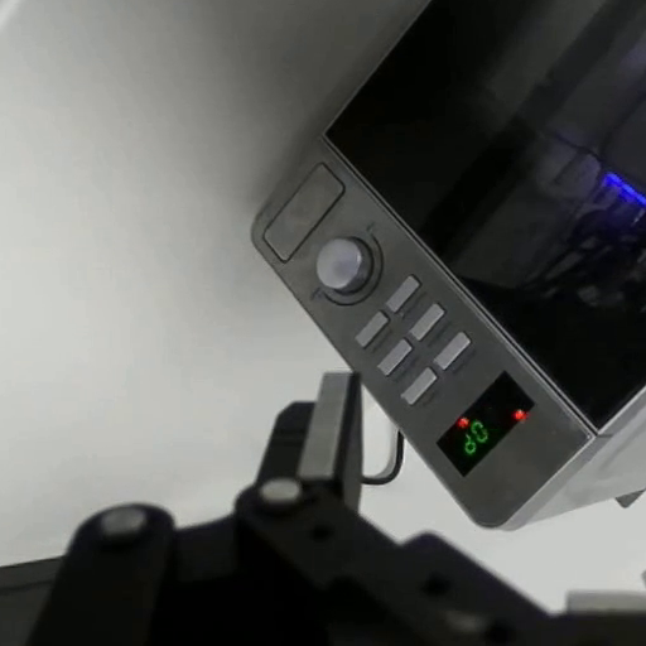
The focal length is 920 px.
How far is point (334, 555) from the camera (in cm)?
10.3
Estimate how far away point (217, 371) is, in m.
0.677
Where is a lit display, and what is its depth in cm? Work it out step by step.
Position in the image: (485, 425)
Endpoints: (448, 460), (522, 389)
Apparent size = √((522 − 448)² + (460 − 389)²) = 103 px
Actual size ≈ 5.1 cm
Depth = focal length × actual size / apparent size = 920 × 5.1 / 103 = 45.6 cm
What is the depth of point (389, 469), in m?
0.920
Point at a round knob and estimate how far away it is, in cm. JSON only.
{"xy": [343, 266], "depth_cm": 48.4}
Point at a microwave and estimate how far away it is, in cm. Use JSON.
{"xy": [637, 134], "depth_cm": 44.3}
